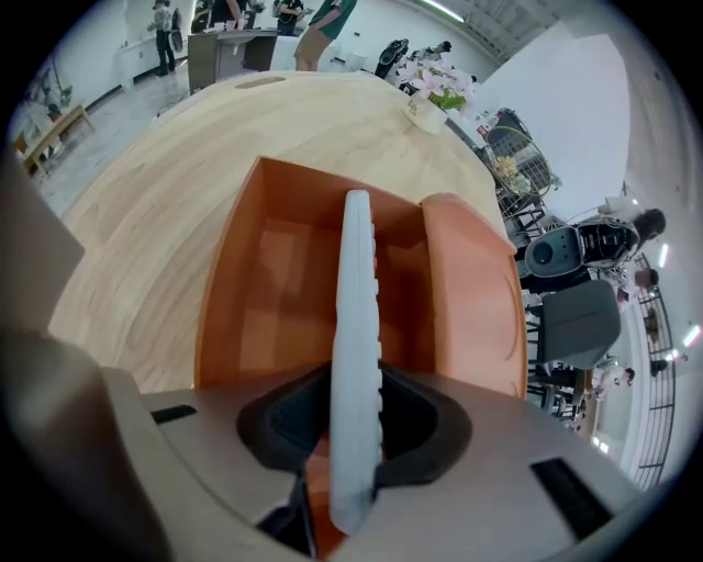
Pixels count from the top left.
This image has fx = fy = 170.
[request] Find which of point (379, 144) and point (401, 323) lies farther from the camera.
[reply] point (379, 144)
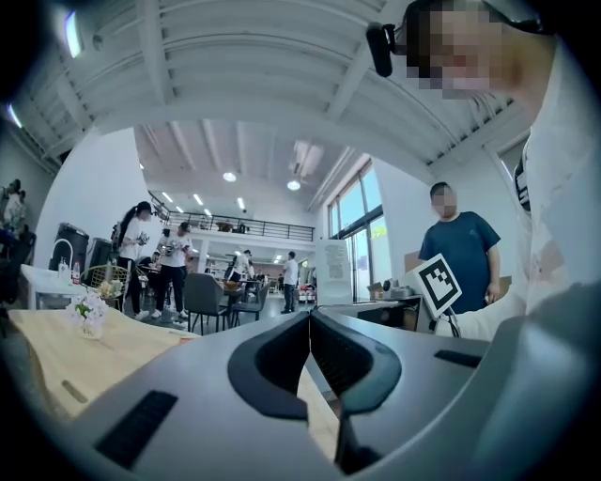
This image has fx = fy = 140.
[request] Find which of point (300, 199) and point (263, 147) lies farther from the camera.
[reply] point (300, 199)
